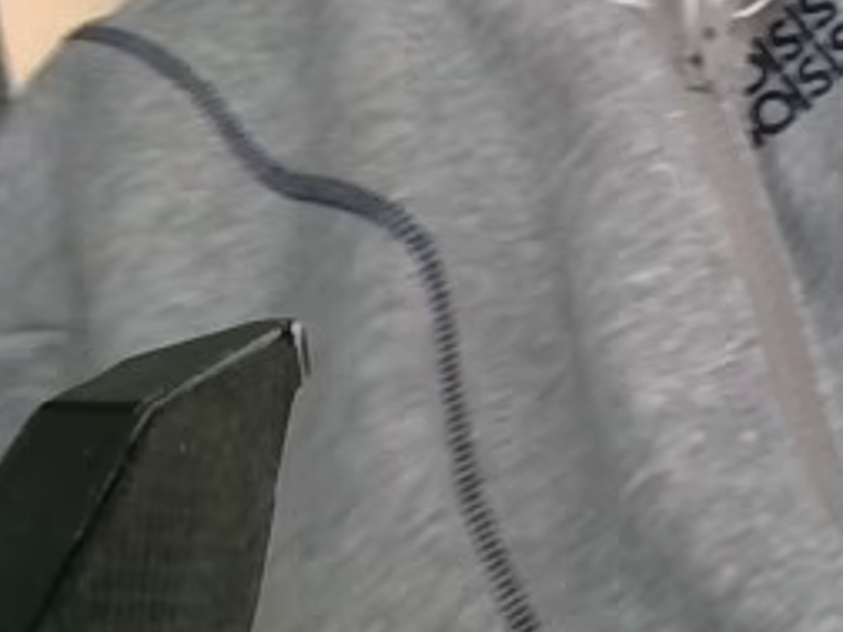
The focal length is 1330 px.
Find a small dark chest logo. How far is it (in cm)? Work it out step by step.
Pixel: (794, 65)
Edges: (759, 34), (819, 98)
Size in the image = √((819 - 759)² + (98 - 34)²) = 88 px
True size ≈ 2.1 cm
Depth = focal length · true size / size in the image = 1330 · 2.1 / 88 = 31.7 cm
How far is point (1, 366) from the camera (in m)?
0.277
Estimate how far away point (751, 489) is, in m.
0.234
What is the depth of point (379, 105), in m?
0.275
